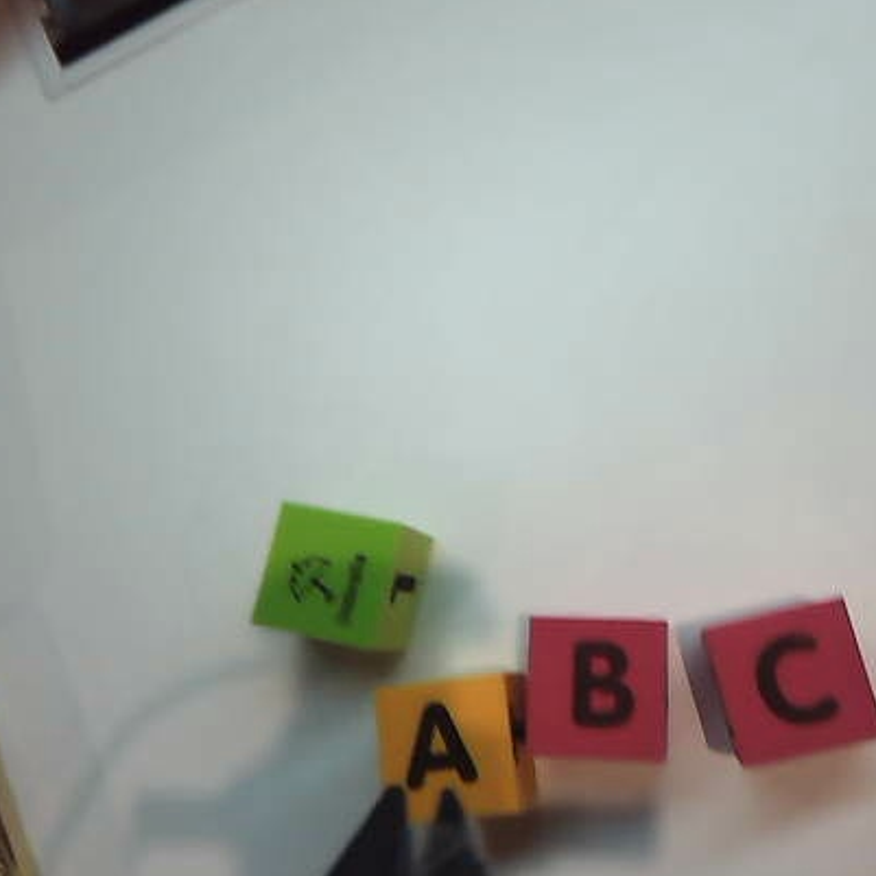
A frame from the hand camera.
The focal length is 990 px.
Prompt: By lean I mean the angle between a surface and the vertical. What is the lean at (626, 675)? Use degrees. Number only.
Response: 76

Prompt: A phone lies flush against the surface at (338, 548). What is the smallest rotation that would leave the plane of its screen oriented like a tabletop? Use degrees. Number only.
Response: 1

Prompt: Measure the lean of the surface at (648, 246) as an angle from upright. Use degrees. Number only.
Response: 90

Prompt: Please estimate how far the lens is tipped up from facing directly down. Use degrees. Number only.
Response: 19

